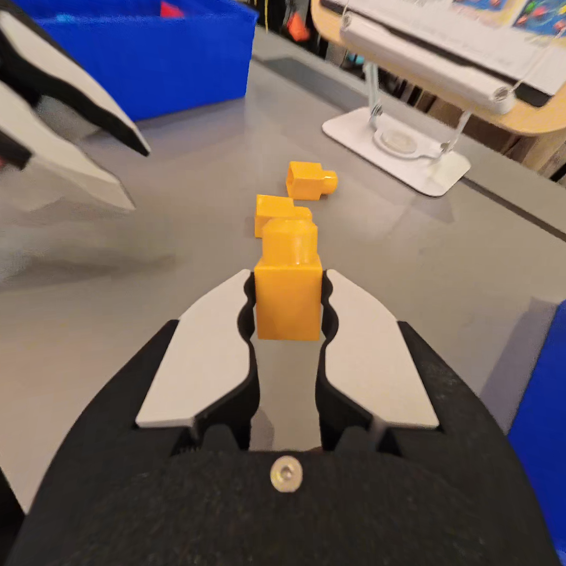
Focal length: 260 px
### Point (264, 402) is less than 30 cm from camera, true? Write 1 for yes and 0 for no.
1

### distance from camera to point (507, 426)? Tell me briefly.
I'd say 20.2 cm.

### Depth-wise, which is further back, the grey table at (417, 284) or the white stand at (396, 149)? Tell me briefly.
The white stand, it's more distant.

